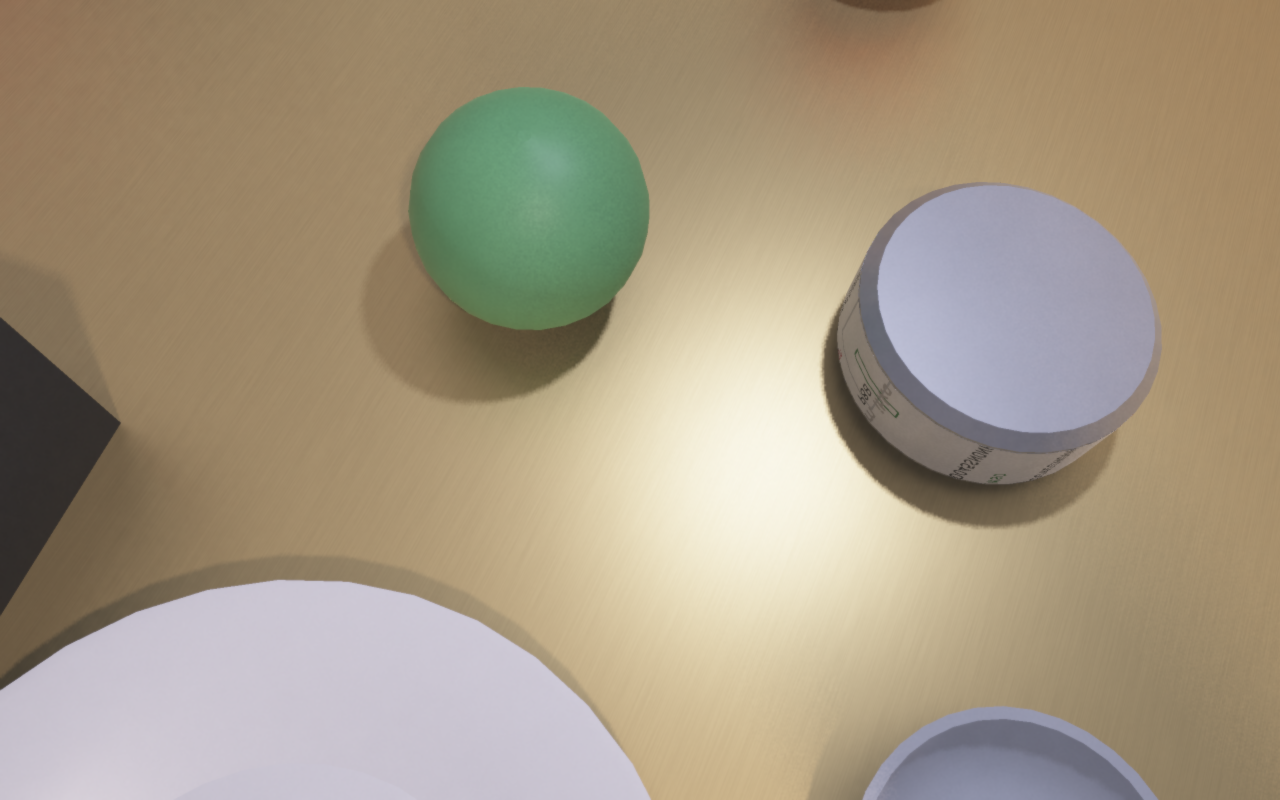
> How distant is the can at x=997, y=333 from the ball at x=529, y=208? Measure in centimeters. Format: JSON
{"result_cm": 13.0}
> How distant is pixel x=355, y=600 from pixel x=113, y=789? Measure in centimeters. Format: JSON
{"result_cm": 7.1}
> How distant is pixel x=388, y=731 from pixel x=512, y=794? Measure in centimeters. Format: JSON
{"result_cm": 3.5}
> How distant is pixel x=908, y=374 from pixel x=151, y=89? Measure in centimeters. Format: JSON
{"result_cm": 26.0}
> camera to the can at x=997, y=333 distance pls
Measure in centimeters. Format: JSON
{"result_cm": 27.3}
